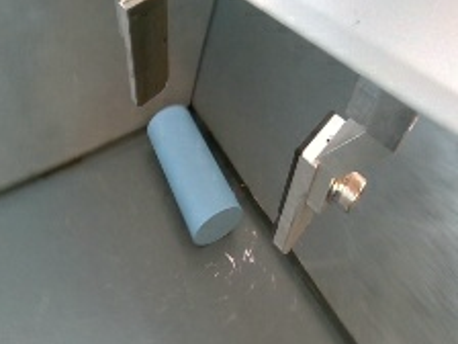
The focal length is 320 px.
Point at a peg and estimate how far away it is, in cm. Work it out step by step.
Position in the image: (193, 173)
Edges: (168, 184), (214, 164)
Size in pixels = √((214 - 168)² + (184 - 164)²) = 50 px
Real size ≈ 4.1 cm
Depth = focal length × real size / size in pixels = 320 × 4.1 / 50 = 26.2 cm
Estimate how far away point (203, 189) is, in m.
0.248
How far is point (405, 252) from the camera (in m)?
0.205
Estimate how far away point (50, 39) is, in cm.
26.9
